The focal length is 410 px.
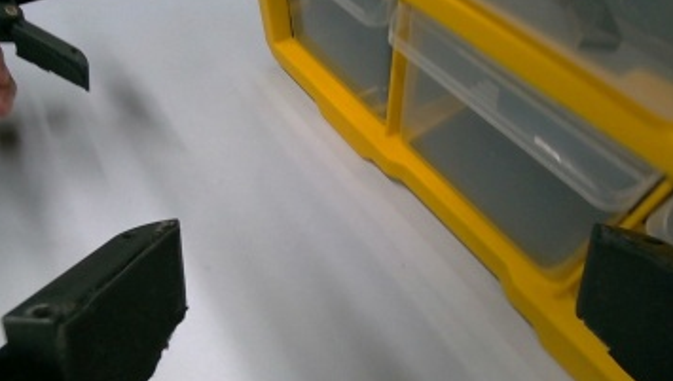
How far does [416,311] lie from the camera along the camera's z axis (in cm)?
20.5

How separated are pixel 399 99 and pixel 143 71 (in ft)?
0.724

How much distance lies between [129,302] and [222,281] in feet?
0.512

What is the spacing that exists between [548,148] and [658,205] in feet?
0.116

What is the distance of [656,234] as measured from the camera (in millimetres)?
120

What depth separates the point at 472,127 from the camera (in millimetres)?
180

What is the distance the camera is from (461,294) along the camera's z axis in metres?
0.209

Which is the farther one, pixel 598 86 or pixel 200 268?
pixel 200 268

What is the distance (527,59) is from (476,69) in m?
0.021

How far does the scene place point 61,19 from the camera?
1.239 ft

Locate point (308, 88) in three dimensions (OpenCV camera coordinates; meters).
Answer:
(-0.020, -0.070, 0.286)

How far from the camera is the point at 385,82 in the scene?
0.735ft

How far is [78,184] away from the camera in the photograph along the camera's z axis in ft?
0.859

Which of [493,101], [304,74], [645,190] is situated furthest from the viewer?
[304,74]

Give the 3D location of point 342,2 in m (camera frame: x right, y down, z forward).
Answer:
(0.003, -0.092, 0.203)

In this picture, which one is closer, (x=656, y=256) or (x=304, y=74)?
(x=656, y=256)

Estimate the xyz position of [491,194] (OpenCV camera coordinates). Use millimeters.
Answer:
(73, 2, 192)

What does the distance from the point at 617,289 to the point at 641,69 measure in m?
0.069

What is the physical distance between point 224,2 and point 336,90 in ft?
0.626

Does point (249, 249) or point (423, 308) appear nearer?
point (423, 308)

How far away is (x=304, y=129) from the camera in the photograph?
28.3cm

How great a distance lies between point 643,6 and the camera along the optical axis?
0.350ft

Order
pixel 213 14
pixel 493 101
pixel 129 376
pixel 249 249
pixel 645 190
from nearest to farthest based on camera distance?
pixel 129 376
pixel 645 190
pixel 493 101
pixel 249 249
pixel 213 14
